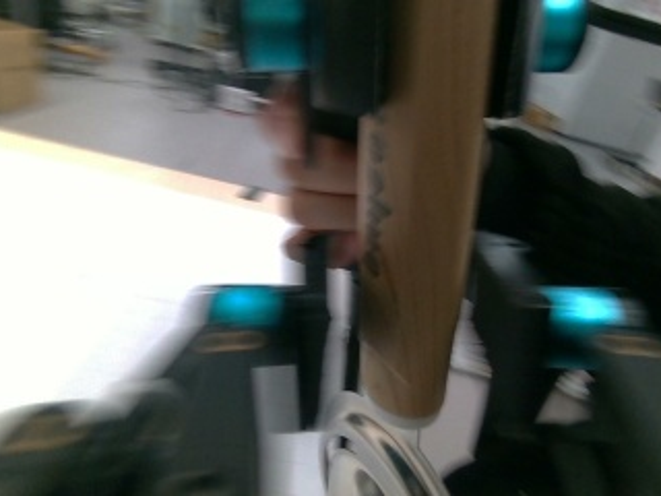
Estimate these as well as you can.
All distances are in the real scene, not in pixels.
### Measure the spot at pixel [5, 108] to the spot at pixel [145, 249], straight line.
2.42 m.

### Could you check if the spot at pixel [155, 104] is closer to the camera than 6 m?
Yes.

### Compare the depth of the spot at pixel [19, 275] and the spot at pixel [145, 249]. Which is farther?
The spot at pixel [145, 249].

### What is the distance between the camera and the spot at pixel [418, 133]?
0.07 m.

